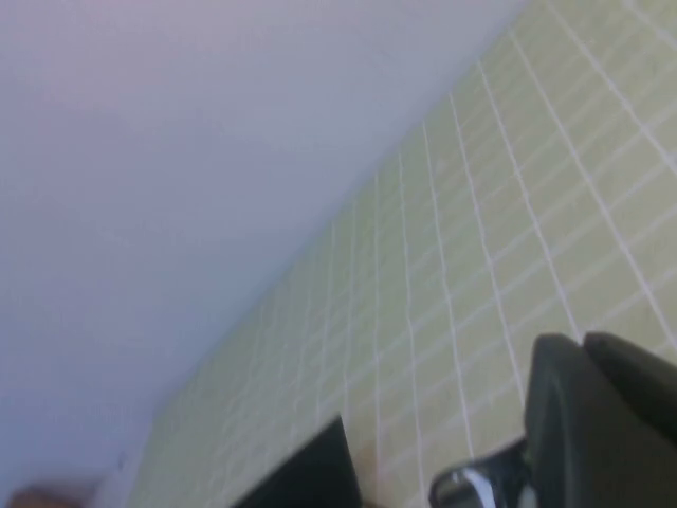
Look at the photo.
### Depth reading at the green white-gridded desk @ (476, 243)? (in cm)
about 57.1 cm

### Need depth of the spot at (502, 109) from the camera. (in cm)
about 66.8 cm

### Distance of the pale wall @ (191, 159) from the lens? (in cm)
about 86.0 cm

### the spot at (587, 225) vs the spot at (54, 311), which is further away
the spot at (54, 311)

